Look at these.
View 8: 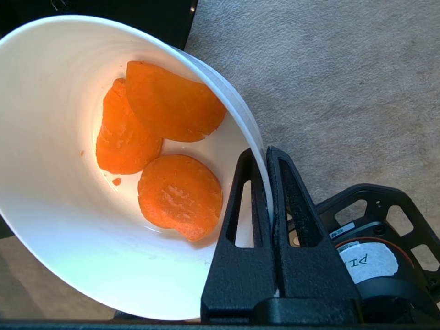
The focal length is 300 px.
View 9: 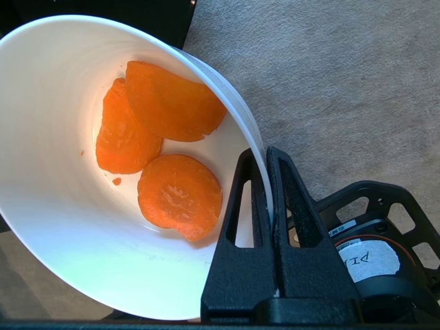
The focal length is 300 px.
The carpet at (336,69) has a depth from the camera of 693 millimetres.
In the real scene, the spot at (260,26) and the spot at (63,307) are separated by 1208 millimetres, point to point.
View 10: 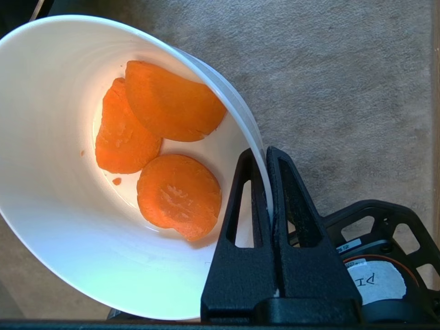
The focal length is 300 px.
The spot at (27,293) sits 1125 millimetres from the camera.
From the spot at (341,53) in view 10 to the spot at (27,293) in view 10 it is 1316 millimetres.
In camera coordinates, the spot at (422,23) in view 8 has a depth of 629 millimetres.
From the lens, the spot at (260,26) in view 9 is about 685 millimetres away.
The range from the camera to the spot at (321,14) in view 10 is 652 millimetres.
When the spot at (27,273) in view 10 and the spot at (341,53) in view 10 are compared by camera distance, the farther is the spot at (27,273) in view 10.
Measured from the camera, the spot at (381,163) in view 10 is 754 millimetres away.
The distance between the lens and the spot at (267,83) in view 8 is 732 millimetres.
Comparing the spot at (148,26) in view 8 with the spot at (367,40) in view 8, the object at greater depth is the spot at (367,40) in view 8.
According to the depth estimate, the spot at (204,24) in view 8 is 707 millimetres from the camera.
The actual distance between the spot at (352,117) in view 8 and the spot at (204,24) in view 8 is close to 434 millimetres.
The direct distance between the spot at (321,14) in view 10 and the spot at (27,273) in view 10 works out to 1248 millimetres.
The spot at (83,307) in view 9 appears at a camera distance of 1143 millimetres.
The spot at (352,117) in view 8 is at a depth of 733 millimetres.
